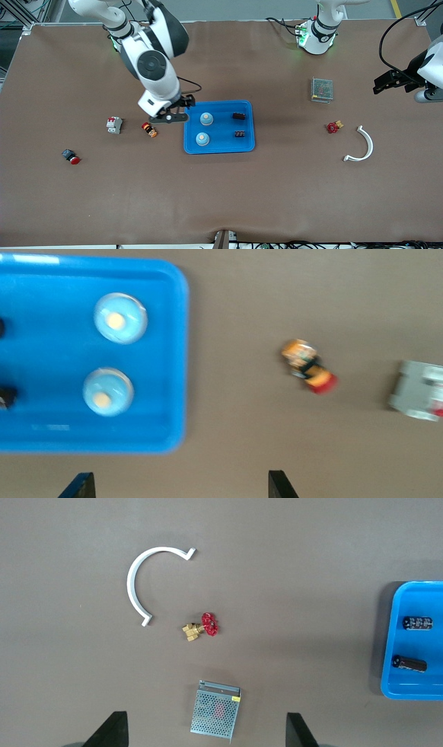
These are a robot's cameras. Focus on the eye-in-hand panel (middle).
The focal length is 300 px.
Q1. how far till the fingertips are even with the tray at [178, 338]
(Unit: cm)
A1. 22.6

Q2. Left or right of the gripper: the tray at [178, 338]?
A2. left

